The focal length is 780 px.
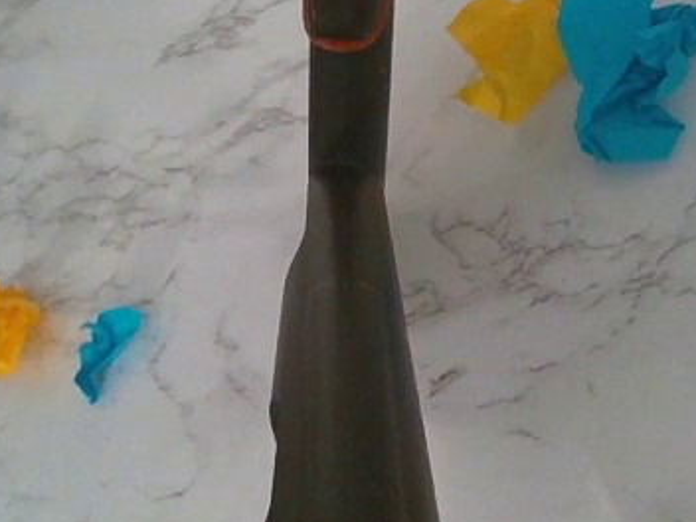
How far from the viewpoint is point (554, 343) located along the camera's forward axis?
0.802ft

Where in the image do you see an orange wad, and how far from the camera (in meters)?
(515, 42), 0.279 meters

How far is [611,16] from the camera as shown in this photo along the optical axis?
24.5 centimetres

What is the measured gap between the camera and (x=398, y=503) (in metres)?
0.087

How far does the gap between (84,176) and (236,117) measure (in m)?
0.103

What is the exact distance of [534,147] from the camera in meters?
0.278

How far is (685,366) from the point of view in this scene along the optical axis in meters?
0.221

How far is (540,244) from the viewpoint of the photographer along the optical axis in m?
0.261

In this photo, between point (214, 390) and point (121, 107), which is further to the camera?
point (121, 107)

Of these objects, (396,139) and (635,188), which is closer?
(635,188)

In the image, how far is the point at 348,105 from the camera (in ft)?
0.524

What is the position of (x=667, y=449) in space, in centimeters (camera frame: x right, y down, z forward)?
(8.9, 5.3, 21.4)

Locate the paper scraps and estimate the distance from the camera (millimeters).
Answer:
(633, 62), 250 millimeters

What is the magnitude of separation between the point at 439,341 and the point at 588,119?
0.287 ft

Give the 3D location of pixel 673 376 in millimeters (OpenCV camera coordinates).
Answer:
(94, 33, 222)

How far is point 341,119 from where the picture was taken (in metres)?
0.161

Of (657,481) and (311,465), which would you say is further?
(657,481)

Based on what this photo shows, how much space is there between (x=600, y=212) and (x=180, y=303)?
0.596 feet
